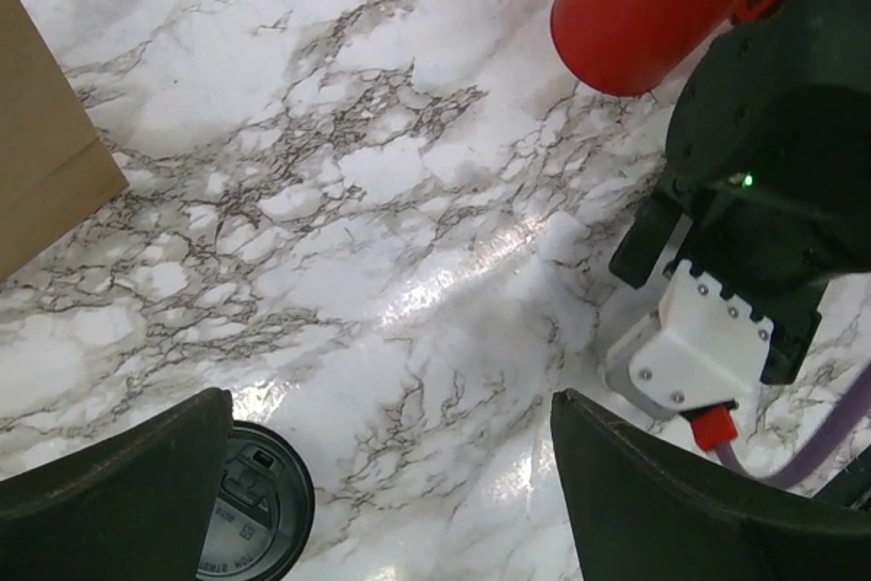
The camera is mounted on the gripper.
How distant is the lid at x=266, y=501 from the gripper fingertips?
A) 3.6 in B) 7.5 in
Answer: B)
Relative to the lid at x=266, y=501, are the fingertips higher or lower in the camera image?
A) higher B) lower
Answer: A)
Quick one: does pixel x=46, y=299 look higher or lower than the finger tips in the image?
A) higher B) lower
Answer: A)
